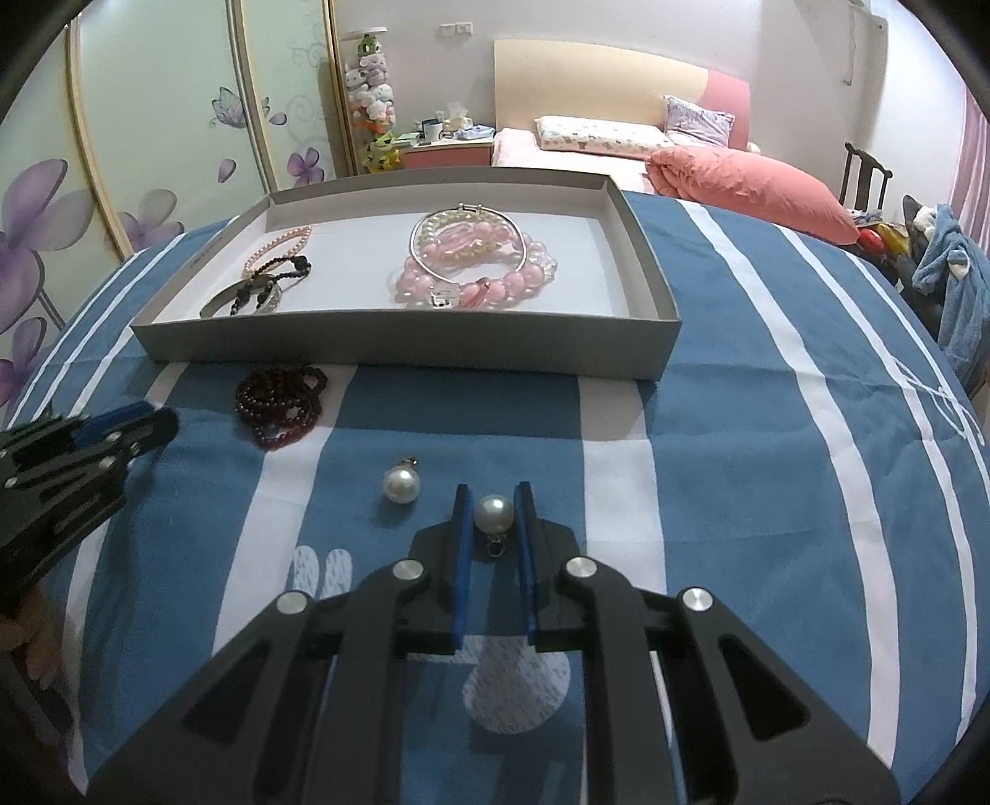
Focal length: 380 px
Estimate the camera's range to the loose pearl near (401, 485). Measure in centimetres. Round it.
The loose pearl near (401, 485) sits 12 centimetres from the camera.
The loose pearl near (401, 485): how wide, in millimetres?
A grasp on the loose pearl near (401, 485) requires a jaw opening of about 13 millimetres.
